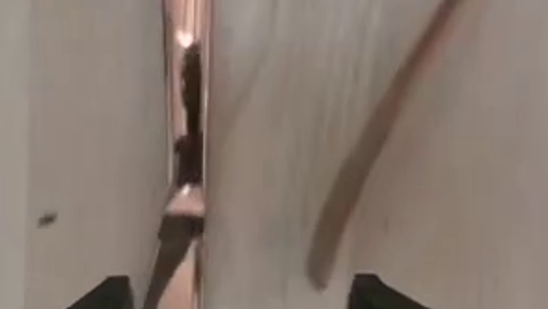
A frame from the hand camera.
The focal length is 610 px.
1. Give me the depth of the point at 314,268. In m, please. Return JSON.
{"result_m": 0.173}
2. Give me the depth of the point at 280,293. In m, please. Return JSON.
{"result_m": 0.173}
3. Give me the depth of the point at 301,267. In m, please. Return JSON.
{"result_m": 0.173}
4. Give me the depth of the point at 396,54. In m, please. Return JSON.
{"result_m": 0.169}
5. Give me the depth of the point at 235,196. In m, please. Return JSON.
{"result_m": 0.170}
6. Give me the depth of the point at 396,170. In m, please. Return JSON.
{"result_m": 0.171}
